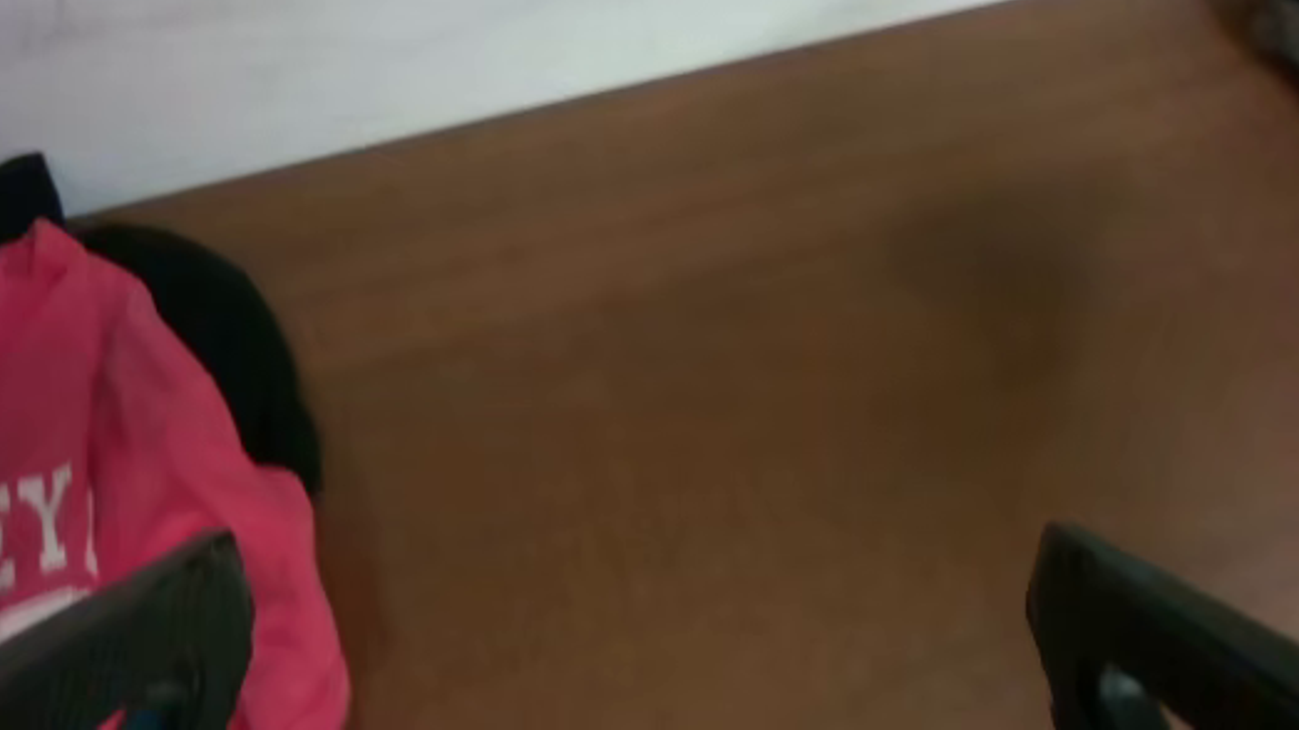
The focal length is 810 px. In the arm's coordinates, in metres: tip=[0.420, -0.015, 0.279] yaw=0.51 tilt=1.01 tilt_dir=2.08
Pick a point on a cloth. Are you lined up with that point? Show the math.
Cloth: pixel (209, 304)
Going straight down, the gripper lands at: (644, 724)
Gap right in the image ≈ -0.237 m
Gap up in the image ≈ 0.200 m
Image right, in the arm's axes = (cos(yaw), sin(yaw)) = (cos(0.51), sin(0.51)) = (0.873, 0.488)
Image up, in the arm's axes = (-sin(yaw), cos(yaw)) = (-0.488, 0.873)
Move = gap right × image right + gap up × image up = -0.237 × (0.873, 0.488) + 0.200 × (-0.488, 0.873) = (-0.305, 0.059) m
New position = tip + move = (0.420, -0.015) + (-0.305, 0.059) = (0.115, 0.044) m
Length of the move = √((-0.305)² + 0.059²) = 0.311 m
Lined up (within 0.02 m)? 0.311 ≥ 0.02, so no
